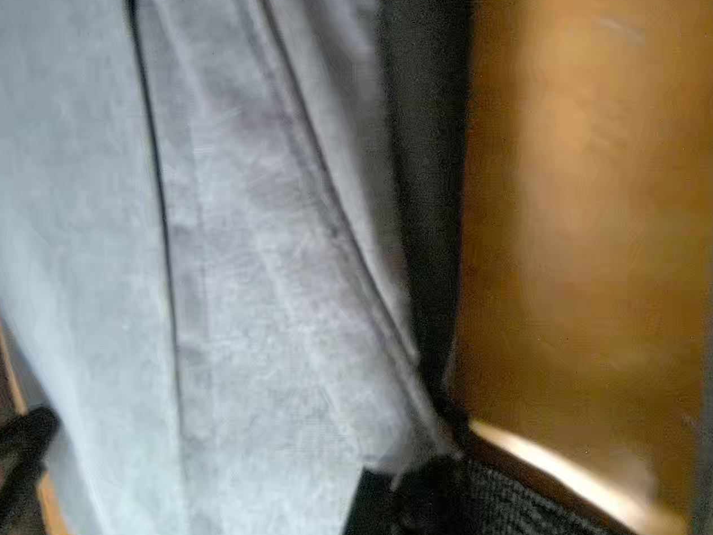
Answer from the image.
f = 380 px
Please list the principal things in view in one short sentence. The view contains a large piece of seamed grey fabric, a smooth brown panel, a dark textured surface and some black objects near the lower edge.
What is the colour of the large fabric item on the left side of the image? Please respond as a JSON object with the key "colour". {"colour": "grey"}
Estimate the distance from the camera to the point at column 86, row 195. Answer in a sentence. The camera depth at the point at column 86, row 195 is 0.140 meters.
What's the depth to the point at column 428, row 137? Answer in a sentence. Judging by eye, the point at column 428, row 137 is 0.077 meters from the camera.
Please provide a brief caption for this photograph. Grey fabric beside a brown panel
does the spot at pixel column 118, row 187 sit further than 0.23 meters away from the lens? Nope
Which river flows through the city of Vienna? The Danube
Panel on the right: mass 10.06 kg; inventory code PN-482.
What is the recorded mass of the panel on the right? 10.06 kg
